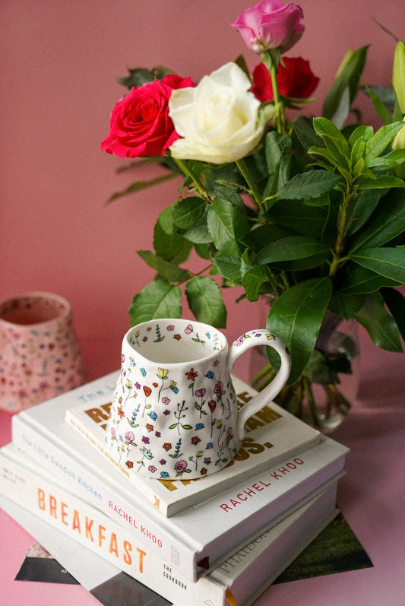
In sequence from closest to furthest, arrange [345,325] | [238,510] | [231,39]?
[238,510]
[345,325]
[231,39]

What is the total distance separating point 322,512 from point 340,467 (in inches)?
2.0

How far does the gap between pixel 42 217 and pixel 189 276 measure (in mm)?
367

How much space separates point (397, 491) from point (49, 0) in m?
0.78

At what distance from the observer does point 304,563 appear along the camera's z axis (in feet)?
2.07

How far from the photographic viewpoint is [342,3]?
2.89 ft

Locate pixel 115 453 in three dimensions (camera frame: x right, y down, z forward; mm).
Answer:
(-81, 141, 596)

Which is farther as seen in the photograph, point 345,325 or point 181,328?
point 345,325

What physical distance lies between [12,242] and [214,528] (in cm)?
63

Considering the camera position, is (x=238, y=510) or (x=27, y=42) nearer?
(x=238, y=510)

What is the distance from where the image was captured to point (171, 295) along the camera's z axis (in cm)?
72

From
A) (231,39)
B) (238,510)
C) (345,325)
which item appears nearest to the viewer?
(238,510)

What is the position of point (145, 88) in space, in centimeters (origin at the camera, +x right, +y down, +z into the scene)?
(-5, -20, 60)

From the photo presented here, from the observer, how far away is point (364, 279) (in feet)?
2.04

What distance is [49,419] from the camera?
69 cm

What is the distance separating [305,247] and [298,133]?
0.45ft

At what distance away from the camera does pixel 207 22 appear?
2.96ft

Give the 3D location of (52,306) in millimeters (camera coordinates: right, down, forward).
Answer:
(-210, 4, 894)

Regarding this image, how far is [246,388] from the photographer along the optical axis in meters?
0.73

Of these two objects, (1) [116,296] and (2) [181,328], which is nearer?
(2) [181,328]

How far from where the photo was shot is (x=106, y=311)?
3.48 feet

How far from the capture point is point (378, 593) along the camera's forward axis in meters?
0.60

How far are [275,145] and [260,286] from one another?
0.51ft
